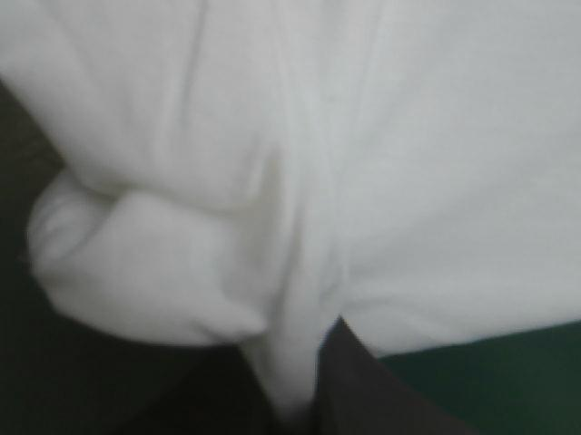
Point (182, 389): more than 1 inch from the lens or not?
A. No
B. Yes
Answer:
B
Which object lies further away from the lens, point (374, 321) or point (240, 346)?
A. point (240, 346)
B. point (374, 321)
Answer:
B
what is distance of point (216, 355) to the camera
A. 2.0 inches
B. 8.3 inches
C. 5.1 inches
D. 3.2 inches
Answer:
D
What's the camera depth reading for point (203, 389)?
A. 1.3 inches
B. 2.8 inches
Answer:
B
